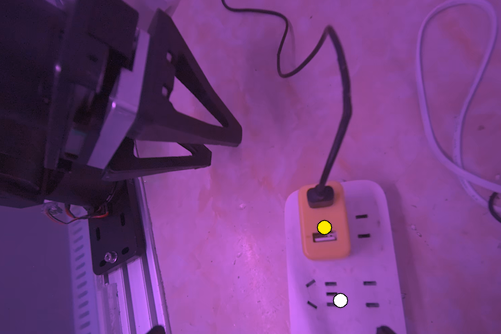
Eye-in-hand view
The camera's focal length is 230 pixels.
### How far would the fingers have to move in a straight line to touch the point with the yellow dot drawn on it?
2.1 in

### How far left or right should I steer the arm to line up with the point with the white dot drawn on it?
Right by 1.8 in

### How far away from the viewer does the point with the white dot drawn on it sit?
6.2 in

